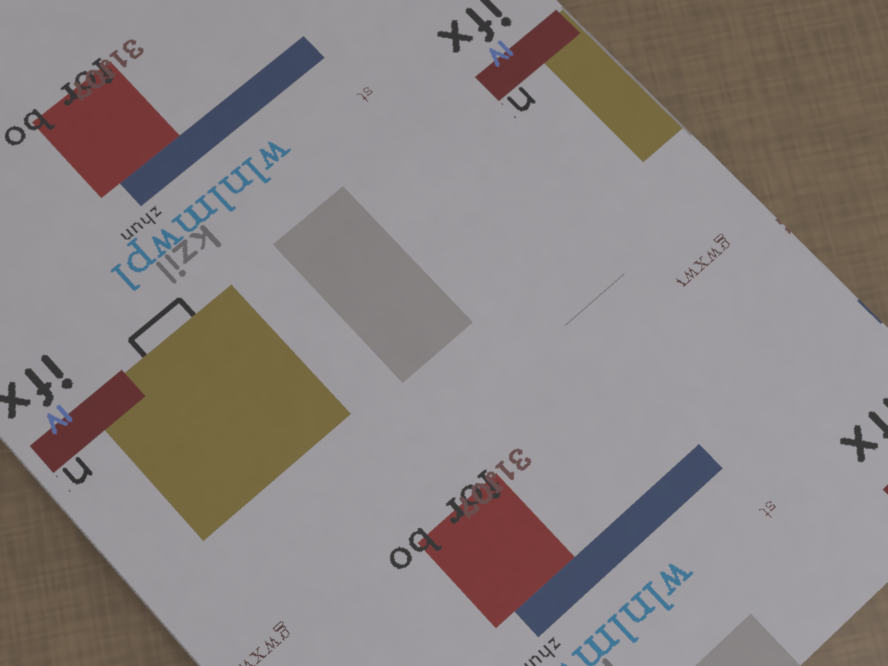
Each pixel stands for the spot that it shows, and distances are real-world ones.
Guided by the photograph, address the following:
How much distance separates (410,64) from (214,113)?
4.9cm

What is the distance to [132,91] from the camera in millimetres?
502

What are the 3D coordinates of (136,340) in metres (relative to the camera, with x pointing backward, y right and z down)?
(-0.484, -0.071, 0.002)

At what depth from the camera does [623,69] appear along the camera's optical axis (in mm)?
508

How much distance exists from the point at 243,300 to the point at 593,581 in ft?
0.341

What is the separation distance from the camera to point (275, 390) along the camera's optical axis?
1.577 ft

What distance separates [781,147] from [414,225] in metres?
0.095

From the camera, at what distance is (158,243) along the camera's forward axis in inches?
19.32

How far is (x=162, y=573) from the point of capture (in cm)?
46.7

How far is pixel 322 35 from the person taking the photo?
508 millimetres

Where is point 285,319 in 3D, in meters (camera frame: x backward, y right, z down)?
(-0.486, -0.037, -0.003)

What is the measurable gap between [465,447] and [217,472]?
57mm

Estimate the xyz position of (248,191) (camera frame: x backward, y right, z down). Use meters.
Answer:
(-0.495, -0.046, -0.033)

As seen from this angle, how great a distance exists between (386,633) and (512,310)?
0.266 ft

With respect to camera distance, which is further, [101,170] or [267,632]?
[101,170]

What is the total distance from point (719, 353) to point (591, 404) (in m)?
0.032

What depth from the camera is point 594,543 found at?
1.546 ft

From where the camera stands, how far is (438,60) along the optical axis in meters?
0.507

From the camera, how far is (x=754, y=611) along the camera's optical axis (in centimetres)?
46.7
